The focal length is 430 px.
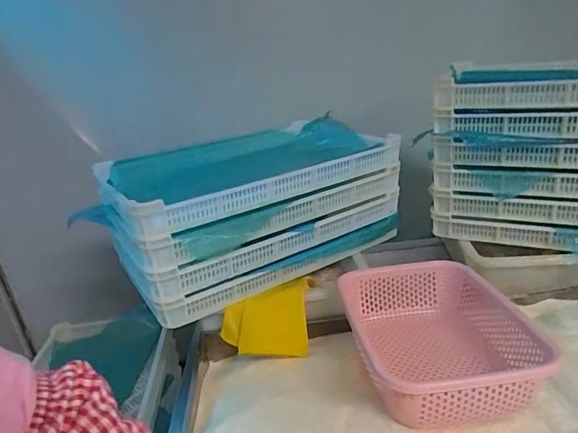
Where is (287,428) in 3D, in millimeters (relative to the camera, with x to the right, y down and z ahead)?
(-2, 311, 624)

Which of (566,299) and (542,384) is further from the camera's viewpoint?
(566,299)

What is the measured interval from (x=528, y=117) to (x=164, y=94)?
0.75 meters

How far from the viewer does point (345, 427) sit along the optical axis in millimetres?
608

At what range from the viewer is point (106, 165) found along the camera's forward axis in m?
0.83

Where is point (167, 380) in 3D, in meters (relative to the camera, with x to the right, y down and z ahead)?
(-0.359, 0.483, 1.257)

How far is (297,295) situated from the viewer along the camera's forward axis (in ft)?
2.57

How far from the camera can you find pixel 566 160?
780 mm

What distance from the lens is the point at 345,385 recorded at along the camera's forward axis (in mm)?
675

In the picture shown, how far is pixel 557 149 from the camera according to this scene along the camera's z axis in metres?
0.77

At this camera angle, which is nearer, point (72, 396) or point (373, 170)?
point (72, 396)

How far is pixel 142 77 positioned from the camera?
1004 mm

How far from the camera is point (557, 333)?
28.78 inches

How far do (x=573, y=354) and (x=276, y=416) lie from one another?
0.48m

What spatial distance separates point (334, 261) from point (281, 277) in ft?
0.41

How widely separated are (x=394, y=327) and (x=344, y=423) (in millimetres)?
233

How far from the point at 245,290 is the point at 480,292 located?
0.41 meters

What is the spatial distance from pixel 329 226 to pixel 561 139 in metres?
0.44

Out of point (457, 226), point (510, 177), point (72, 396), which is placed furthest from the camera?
point (457, 226)

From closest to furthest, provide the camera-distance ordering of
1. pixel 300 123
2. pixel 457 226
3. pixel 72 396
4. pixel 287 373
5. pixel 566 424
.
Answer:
pixel 72 396, pixel 566 424, pixel 287 373, pixel 457 226, pixel 300 123

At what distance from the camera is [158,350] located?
4.044 ft

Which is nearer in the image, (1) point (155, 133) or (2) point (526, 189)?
(2) point (526, 189)

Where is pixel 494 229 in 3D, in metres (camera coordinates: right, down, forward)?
(0.426, 0.026, 0.883)
